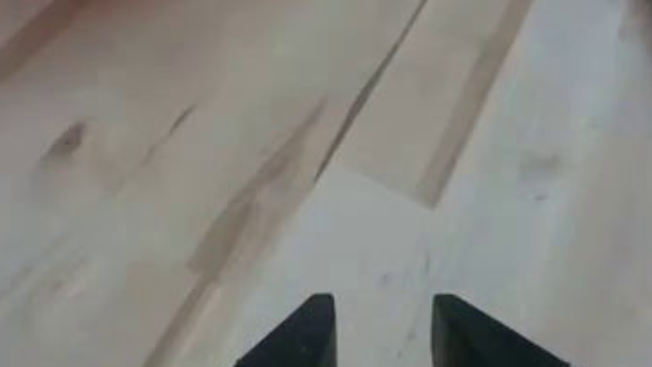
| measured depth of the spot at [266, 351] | 3.1 inches |
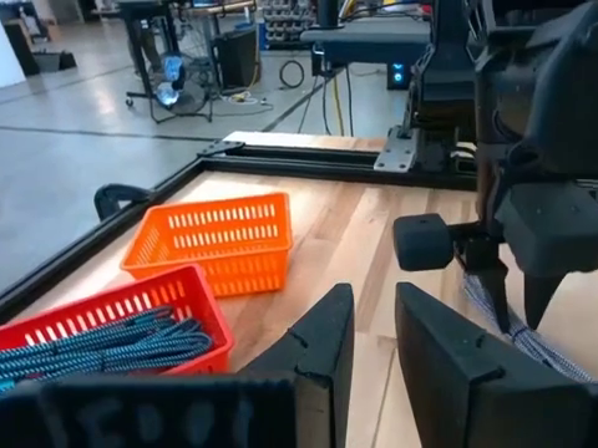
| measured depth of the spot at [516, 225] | 9.2 inches |
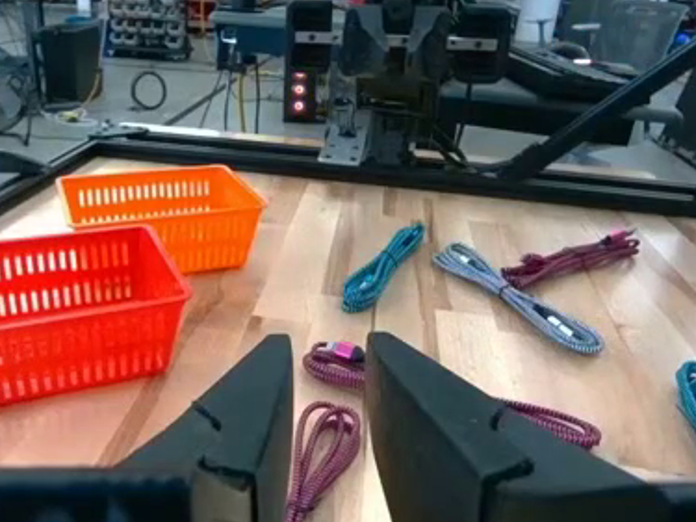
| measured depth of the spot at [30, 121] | 143.9 inches |
